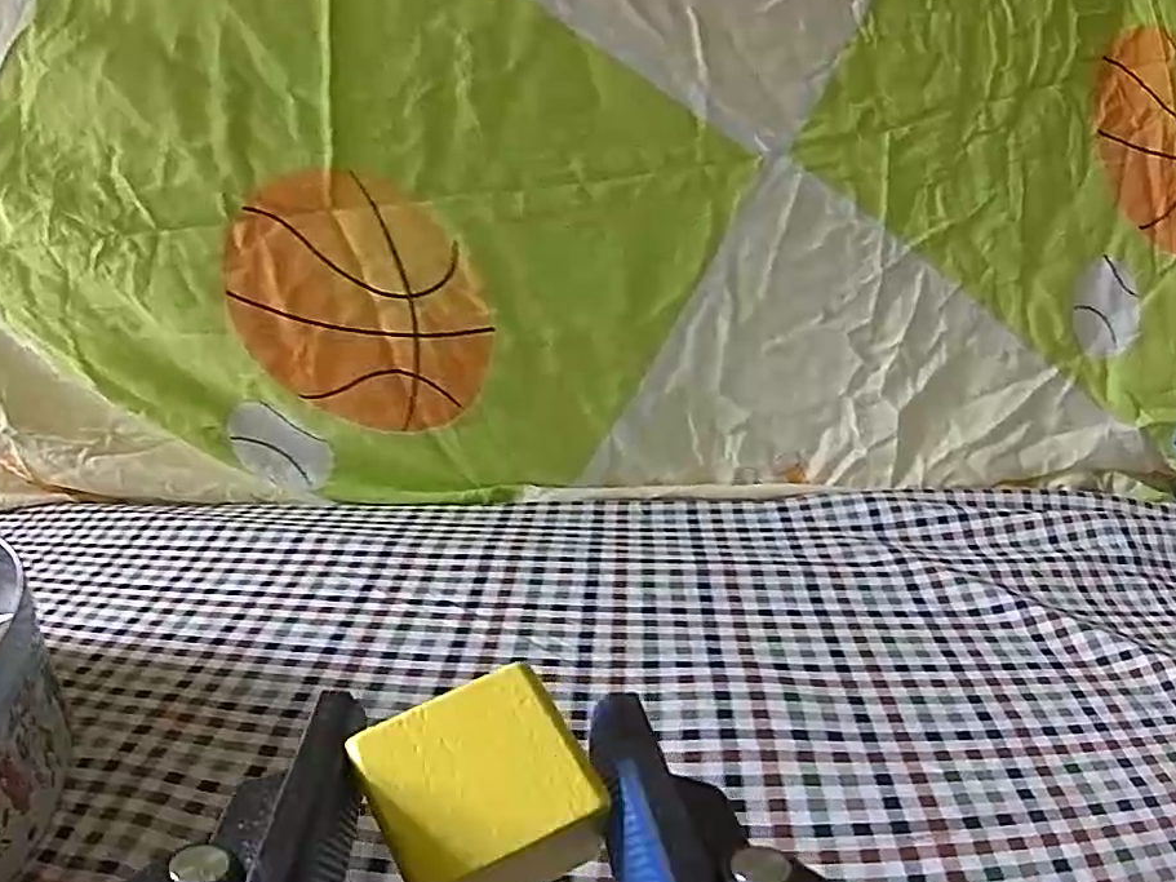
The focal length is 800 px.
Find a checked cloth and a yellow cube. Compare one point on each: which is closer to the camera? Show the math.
Checked cloth: at (1083, 707), depth ≈ 25.1 cm
Yellow cube: at (480, 789), depth ≈ 9.8 cm
Depths: 9.8 < 25.1
Closer to the camera: yellow cube
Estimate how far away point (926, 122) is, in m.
0.367
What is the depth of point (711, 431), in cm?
46.4
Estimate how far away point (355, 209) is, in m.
0.413
